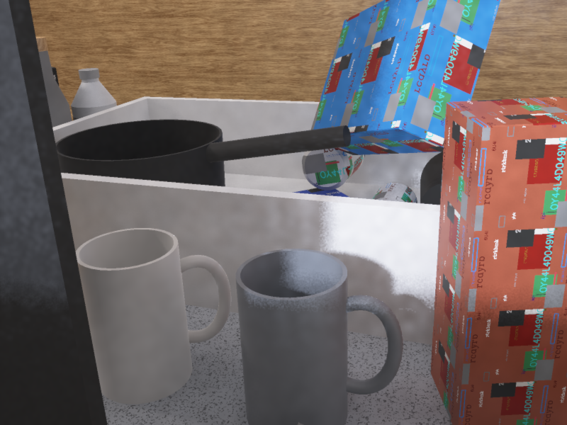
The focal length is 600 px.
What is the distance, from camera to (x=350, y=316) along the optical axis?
51.9 centimetres

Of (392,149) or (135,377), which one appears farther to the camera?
(392,149)

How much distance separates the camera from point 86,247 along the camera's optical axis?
0.448m

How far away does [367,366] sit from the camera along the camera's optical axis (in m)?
0.477

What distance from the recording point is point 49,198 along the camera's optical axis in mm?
215

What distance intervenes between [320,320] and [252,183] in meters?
0.556

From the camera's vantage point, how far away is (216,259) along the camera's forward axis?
0.548 metres

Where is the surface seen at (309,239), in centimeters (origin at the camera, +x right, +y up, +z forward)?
(2.2, -2.3, 50.6)

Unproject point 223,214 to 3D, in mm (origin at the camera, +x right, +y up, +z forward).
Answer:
(-53, -2, 528)

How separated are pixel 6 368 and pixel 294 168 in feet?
2.226

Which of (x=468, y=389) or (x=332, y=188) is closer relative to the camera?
(x=468, y=389)

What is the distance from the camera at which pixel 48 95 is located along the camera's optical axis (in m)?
0.807

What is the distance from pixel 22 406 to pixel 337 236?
285 millimetres

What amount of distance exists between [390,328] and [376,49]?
1.121 ft

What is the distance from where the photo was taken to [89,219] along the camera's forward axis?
23.04 inches

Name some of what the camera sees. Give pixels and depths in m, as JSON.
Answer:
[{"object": "jar", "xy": [329, 167], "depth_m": 0.757}, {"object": "box", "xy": [404, 72], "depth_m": 0.554}, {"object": "mug", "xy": [303, 338], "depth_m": 0.367}]

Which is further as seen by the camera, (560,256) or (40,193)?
(560,256)

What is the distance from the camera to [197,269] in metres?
0.560
